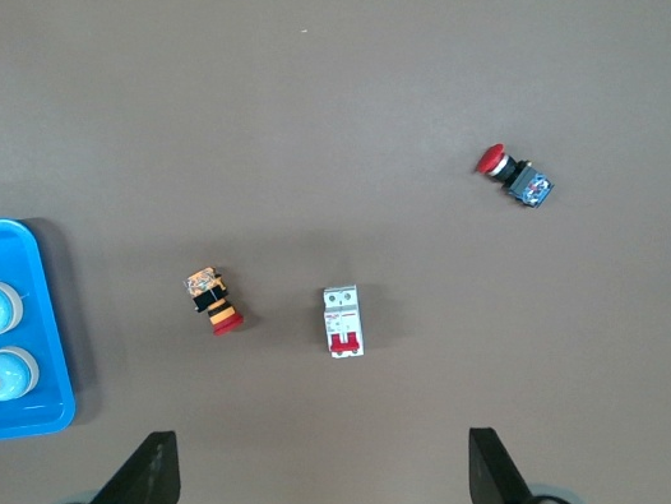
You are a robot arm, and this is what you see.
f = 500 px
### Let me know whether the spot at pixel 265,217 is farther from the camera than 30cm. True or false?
True.

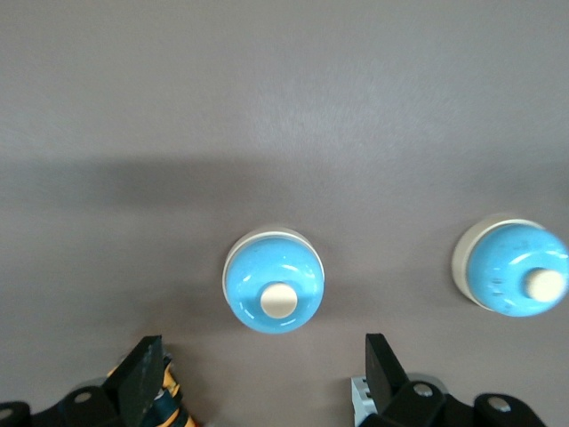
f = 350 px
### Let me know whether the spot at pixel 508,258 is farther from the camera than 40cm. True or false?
False.

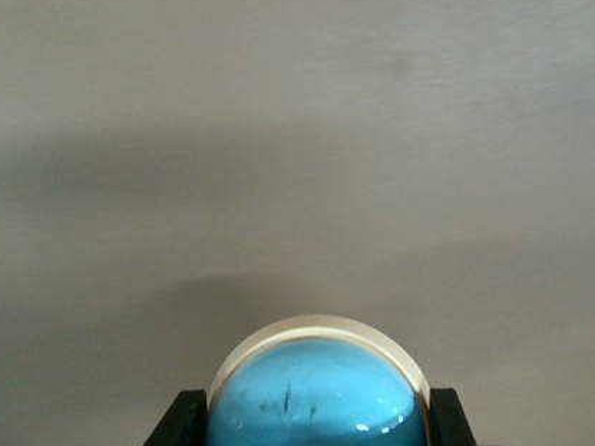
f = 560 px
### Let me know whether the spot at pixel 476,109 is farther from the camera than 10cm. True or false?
True.

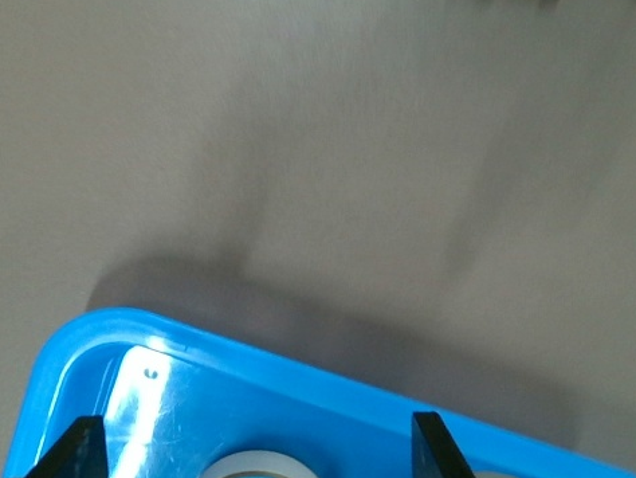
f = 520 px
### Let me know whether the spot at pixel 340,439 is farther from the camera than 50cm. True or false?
False.

